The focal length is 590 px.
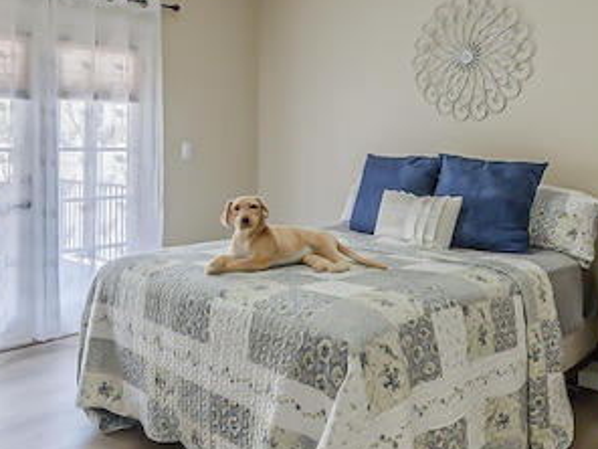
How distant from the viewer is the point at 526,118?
327 cm

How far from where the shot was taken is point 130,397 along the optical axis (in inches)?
94.2

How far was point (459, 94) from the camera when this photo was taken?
3513 mm

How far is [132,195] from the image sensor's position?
3.90 metres

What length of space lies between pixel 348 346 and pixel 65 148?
2.59 metres

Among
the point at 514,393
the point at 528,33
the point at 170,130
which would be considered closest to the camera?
the point at 514,393

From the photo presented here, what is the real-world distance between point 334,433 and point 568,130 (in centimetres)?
229

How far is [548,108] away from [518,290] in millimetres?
1337

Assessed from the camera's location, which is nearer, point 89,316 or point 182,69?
point 89,316

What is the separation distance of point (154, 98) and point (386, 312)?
2654mm

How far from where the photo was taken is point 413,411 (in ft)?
5.83

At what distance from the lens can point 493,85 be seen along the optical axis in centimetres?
338

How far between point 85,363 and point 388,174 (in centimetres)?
181

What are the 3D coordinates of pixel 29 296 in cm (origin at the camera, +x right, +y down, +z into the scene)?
(-160, 42, 347)

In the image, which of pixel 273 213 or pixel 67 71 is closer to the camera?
pixel 67 71

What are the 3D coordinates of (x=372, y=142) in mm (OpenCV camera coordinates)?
(491, -564, 3977)

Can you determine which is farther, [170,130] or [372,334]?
[170,130]

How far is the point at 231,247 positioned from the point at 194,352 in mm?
440

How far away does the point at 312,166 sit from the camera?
4407 mm

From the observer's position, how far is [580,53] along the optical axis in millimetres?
3051

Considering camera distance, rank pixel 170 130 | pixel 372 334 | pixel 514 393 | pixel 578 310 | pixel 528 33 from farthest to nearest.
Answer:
pixel 170 130 > pixel 528 33 > pixel 578 310 > pixel 514 393 > pixel 372 334

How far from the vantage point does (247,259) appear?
2.23 metres

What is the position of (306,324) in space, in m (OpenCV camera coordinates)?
(0.02, 0.28, 1.76)
